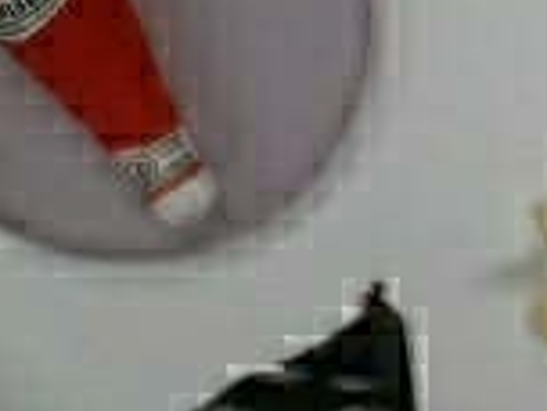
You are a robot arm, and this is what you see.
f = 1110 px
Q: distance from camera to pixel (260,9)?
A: It's roughly 52.0 centimetres from the lens.
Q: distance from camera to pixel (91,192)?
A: It's roughly 53.7 centimetres from the lens.
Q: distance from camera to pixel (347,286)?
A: It's roughly 53.0 centimetres from the lens.
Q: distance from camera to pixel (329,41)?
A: It's roughly 52.2 centimetres from the lens.
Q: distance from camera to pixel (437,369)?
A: It's roughly 53.2 centimetres from the lens.
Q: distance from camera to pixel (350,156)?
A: It's roughly 52.8 centimetres from the lens.
